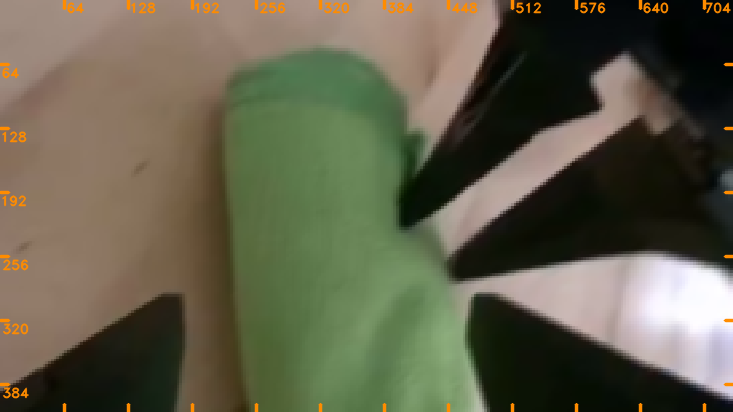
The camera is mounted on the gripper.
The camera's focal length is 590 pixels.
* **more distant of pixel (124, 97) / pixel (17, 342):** Pixel (124, 97).
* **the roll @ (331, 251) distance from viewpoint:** 15.2 centimetres.
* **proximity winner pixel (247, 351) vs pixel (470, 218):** Pixel (247, 351).
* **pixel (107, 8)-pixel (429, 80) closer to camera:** Pixel (107, 8).
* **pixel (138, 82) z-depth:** 14.5 centimetres.
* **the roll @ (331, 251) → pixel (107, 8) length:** 8.4 centimetres.
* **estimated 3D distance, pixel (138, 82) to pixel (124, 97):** 0.6 centimetres.
